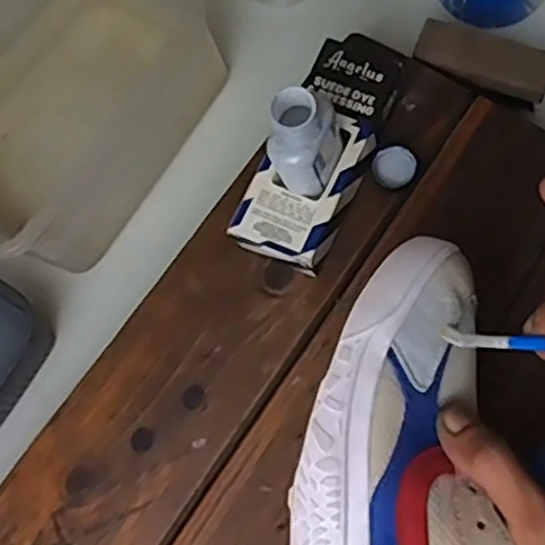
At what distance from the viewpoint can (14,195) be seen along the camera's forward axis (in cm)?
55.4

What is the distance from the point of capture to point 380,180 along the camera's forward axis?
45.6 cm

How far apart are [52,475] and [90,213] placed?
160 mm

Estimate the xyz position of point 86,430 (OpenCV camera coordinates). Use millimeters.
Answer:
(-104, 89, 460)

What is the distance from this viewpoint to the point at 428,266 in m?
0.337

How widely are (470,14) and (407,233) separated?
0.193m

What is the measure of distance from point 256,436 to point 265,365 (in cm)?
4.0

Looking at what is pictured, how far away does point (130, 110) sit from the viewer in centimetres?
50.2

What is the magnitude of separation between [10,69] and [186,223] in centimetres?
20.0

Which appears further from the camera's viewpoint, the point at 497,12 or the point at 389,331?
the point at 497,12

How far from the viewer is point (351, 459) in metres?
0.315

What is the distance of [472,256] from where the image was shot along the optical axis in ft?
1.449

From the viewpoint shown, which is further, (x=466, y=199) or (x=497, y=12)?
(x=497, y=12)

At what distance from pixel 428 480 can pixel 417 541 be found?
2.4 centimetres

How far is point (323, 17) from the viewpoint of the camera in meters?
0.550

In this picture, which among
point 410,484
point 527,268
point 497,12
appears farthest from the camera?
point 497,12

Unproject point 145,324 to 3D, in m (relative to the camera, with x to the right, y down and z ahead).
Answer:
(-0.074, 0.030, 0.472)

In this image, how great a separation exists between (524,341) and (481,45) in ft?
0.844

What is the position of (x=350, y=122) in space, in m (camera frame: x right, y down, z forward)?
(0.048, -0.093, 0.435)

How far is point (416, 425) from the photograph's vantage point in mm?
317

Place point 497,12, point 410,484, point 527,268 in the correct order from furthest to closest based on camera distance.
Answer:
point 497,12, point 527,268, point 410,484

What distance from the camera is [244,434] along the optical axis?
444 millimetres

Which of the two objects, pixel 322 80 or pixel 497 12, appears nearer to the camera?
pixel 322 80
